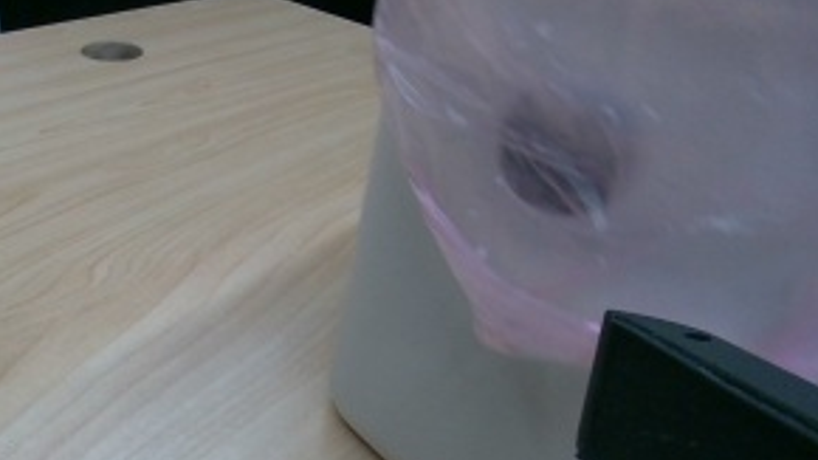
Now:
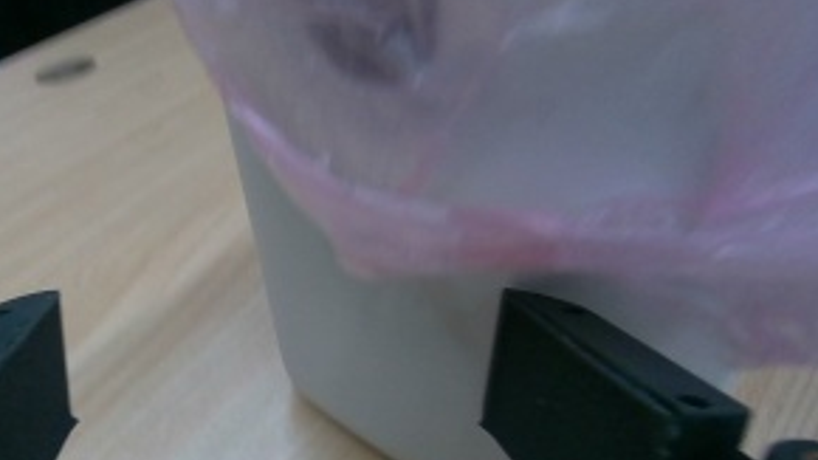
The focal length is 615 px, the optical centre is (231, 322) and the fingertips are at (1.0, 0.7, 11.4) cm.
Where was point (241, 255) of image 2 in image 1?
[286, 276]
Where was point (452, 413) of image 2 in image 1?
out of view
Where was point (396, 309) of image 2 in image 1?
[484, 369]
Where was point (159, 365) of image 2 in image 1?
[206, 364]
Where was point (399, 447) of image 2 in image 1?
out of view
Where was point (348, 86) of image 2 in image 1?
[523, 207]
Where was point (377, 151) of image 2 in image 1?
[529, 258]
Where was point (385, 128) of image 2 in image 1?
[541, 249]
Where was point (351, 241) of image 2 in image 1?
[497, 321]
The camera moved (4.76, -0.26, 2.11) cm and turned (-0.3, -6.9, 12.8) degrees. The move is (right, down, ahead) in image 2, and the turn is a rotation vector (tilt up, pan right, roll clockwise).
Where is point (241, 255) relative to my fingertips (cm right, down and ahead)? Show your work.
Match in image 1: (286, 276)
Lens distortion: small
With the camera's turn undone = (286, 276) rotated by (0.3, 6.9, -12.8) degrees = (349, 252)
Disparity in x = 349 − 241 = 108 px
Pixels from centre = 349 − 231 = 118 px
Depth = (focal length × move right − pixels from centre × move ahead) / disparity = (615 × 4.76 − 118 × 2.11) / 108 = (2927.4 − 248.98) / 108 = 2678.42 / 108 = 24.8 cm
Right of the camera = (x − centre x) × depth / focal length = (241 − 231) × 24.8 / 615 = 0.4 cm
Down from the camera = (y − centre y) × depth / focal length = (255 − 322) × 24.8 / 615 = -2.7 cm
From the fingertips = (right, down, depth) − fingertips = (0.4, -2.7, 24.8) − (1.0, 0.7, 11.4) = (-0.6, -3.4, 13.4) cm
If I closed now, would that point be between the fingertips? no
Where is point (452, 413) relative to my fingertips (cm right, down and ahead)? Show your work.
Match in image 1: out of view, so can't triangulate
Depth ≈ 12.8 cm
Right of the camera = (x − centre x) × depth / focal length = (452 − 231) × 12.8 / 615 = 4.6 cm
Down from the camera = (y − centre y) × depth / focal length = (413 − 322) × 12.8 / 615 = 1.9 cm
From the fingertips = (right, down, depth) − fingertips = (4.6, 1.9, 12.8) − (1.0, 0.7, 11.4) = (3.6, 1.2, 1.4) cm
If I closed now, would that point be between the fingertips? maybe
